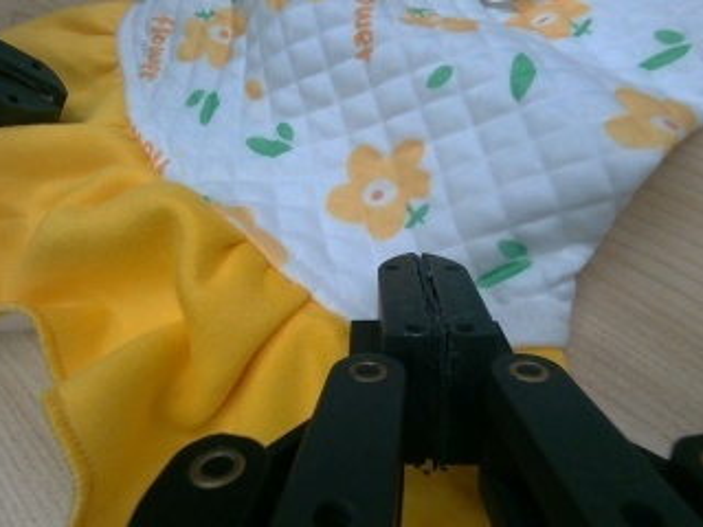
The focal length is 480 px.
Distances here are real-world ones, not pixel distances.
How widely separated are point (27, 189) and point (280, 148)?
8.0 centimetres

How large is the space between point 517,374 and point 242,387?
5.3cm

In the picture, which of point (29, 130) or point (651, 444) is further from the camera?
point (29, 130)

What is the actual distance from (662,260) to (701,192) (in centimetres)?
2.6

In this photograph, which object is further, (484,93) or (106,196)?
(106,196)

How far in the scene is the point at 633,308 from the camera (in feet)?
0.364

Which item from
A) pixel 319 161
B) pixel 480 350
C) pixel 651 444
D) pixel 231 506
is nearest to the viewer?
pixel 231 506

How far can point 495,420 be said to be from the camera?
2.60 inches

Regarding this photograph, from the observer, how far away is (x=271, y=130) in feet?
0.445

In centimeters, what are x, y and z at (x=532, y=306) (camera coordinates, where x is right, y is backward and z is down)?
(3.6, -9.2, 0.8)

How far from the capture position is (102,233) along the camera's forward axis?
0.109m

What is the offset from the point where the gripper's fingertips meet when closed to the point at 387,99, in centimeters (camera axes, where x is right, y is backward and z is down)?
(-0.6, -0.5, -4.7)

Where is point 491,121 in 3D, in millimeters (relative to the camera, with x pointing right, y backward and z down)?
(30, -101, -31)

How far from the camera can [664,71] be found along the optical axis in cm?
13.6

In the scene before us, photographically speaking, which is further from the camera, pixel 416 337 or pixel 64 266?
pixel 64 266

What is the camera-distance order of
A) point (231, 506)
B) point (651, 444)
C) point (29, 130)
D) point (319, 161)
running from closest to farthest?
1. point (231, 506)
2. point (651, 444)
3. point (319, 161)
4. point (29, 130)

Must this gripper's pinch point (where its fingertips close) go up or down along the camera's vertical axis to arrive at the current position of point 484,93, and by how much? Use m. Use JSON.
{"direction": "up", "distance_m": 0.044}

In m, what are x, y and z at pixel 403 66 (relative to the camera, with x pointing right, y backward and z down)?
(0.013, -0.114, -0.047)

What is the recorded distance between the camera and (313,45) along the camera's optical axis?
132 mm

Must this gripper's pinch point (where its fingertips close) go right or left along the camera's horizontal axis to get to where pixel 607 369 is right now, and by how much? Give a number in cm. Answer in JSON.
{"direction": "right", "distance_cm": 4.3}

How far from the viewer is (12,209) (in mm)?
144

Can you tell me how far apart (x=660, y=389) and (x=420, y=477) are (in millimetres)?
60

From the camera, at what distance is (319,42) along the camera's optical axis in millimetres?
131

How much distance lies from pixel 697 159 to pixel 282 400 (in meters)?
0.129

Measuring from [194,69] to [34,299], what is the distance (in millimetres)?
94

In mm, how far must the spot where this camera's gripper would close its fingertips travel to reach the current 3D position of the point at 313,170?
41

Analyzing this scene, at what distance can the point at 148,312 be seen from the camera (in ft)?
0.354
